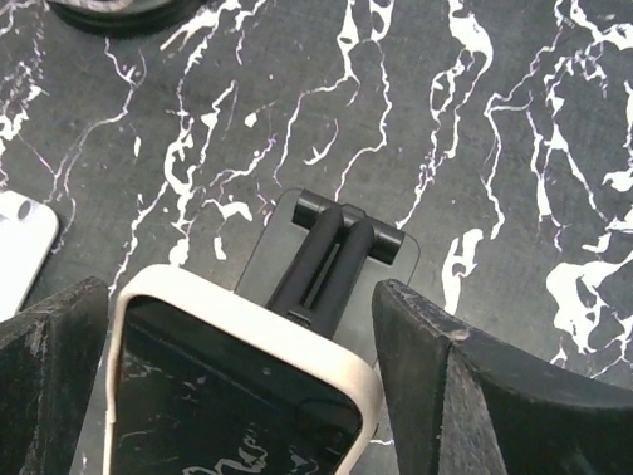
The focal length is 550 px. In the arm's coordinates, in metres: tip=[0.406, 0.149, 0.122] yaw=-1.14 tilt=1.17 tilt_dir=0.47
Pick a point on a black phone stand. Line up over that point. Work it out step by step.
Black phone stand: at (329, 250)
Spot straight below the gripper: (237, 290)
Offset right in the image: about 0.028 m
Offset up in the image: about 0.029 m
Image right, in the arm's axes = (cos(yaw), sin(yaw)) = (cos(-1.14), sin(-1.14)) = (0.418, -0.909)
Image up, in the arm's axes = (-sin(yaw), cos(yaw)) = (0.909, 0.418)
Move = offset right * image right + offset up * image up = 0.028 * (0.418, -0.909) + 0.029 * (0.909, 0.418) = (0.038, -0.013) m
Goal = tip + move = (0.406, 0.149) + (0.038, -0.013) = (0.444, 0.136) m
Distance to move = sqrt(0.038^2 + (-0.013)^2) = 0.040 m
Lined up already (within 0.02 m)? 0.040 >= 0.02, so no
